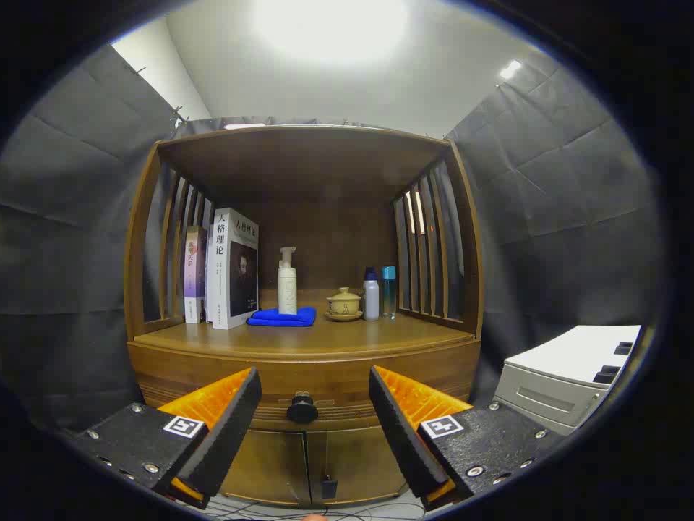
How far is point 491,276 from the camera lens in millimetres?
1056

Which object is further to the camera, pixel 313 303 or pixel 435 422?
pixel 313 303

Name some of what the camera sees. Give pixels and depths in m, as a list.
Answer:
- blue cloth (282,317): 0.465 m
- drawer (301,387): 0.254 m
- white pump bottle (287,282): 0.531 m
- wooden tabletop (309,339): 0.362 m
- lidded teacup (344,302): 0.531 m

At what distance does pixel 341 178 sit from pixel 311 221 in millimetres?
194

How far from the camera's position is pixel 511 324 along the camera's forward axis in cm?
90.6

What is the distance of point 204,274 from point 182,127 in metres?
1.452

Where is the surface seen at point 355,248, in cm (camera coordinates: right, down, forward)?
(2.5, -4.0, 69.6)

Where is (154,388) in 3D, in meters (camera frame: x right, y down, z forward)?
(-0.273, 0.216, 0.206)

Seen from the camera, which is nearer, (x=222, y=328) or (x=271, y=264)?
(x=222, y=328)

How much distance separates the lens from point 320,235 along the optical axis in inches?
26.80

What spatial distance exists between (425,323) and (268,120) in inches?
64.76

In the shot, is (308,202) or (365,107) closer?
(308,202)

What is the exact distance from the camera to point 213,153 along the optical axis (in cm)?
35.5

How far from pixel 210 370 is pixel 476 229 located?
441mm

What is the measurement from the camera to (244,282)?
48.7 centimetres

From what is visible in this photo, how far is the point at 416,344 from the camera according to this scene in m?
0.314

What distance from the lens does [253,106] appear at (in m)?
1.729

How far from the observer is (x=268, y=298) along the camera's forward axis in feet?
2.061
